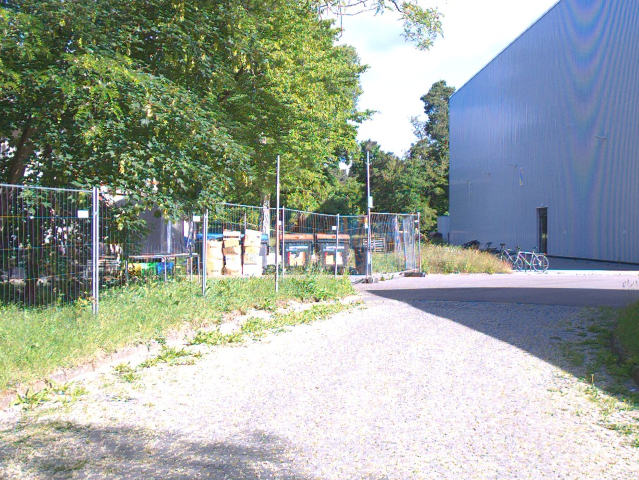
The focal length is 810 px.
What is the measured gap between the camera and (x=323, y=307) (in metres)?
16.0

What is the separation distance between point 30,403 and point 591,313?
11.1 m

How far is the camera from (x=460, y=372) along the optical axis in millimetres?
8719

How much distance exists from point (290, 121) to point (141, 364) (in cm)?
2174

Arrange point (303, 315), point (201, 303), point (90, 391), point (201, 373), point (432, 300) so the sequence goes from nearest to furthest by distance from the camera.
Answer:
point (90, 391) < point (201, 373) < point (201, 303) < point (303, 315) < point (432, 300)

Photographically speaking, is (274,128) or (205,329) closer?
(205,329)

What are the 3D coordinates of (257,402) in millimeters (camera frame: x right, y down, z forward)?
(-556, 1378, 7249)

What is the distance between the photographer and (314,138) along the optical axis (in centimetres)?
2658

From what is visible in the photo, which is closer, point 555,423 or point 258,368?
point 555,423

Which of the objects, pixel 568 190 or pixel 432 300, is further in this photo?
pixel 568 190

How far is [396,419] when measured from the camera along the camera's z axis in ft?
21.4

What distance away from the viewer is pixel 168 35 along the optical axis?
42.6 ft

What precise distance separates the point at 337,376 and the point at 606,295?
13.0 metres

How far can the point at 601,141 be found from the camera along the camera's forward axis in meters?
40.7

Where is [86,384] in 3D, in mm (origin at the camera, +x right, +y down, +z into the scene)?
(-2377, 1397, 8289)

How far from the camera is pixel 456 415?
22.1ft

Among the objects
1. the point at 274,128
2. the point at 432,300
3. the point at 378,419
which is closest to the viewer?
the point at 378,419

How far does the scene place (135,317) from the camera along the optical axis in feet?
36.8

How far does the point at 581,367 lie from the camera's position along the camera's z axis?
371 inches

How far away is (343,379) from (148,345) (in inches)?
139

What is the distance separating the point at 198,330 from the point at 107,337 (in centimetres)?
204

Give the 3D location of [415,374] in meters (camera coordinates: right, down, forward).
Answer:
(1.02, 1.37, 8.63)

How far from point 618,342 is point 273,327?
5290 millimetres
